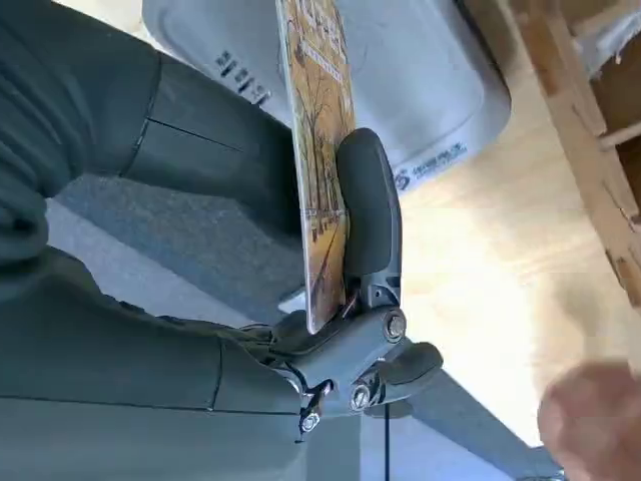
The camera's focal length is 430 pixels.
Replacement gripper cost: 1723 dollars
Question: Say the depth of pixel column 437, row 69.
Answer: 0.149 m.

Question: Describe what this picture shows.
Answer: A dark robotic gripper pinches a thin, colourfully printed item above a light wooden surface, with a grey plastic tray or lid behind it and a blurry skin-toned shape at the lower right.

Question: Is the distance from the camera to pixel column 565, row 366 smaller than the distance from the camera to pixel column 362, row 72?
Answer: No.

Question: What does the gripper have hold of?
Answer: It is holding a thin, flat item with a yellow-orange printed picture of trees, which looks like a book or card.

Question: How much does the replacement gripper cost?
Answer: The replacement gripper costs 1723 dollars.

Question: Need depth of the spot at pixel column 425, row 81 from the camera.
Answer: 0.153 m.

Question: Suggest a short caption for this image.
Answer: Robot gripper holding a thin printed item

